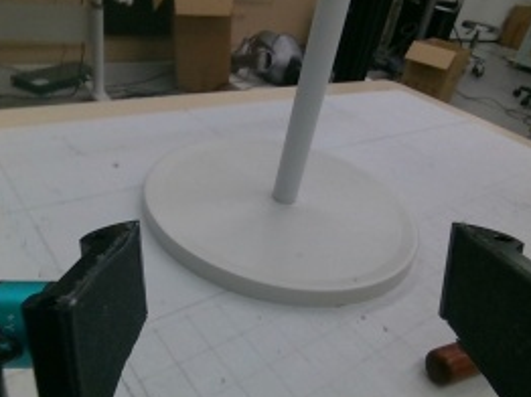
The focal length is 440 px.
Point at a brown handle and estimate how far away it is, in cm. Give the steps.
Location: (448, 365)
Opposite edges: (440, 346), (457, 380)
Size in the image = sqrt((457 - 440)^2 + (380 - 346)^2) = 38 px
Real size: about 1.9 cm
Distance from the camera = focal length * real size / size in the image = 440 * 1.9 / 38 = 22.0 cm
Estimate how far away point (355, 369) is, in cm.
23.2
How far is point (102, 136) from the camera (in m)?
0.403
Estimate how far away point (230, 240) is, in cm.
28.7
